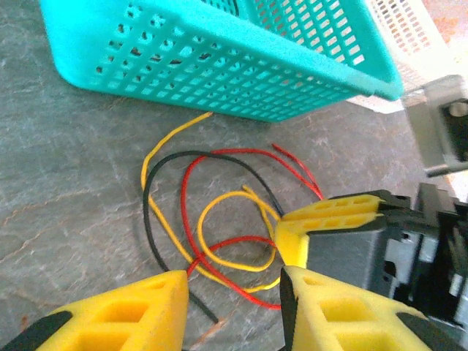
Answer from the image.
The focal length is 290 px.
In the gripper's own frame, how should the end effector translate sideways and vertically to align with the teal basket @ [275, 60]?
0.019 meters to the right, then 0.062 meters up
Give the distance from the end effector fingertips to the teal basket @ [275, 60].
0.100 meters
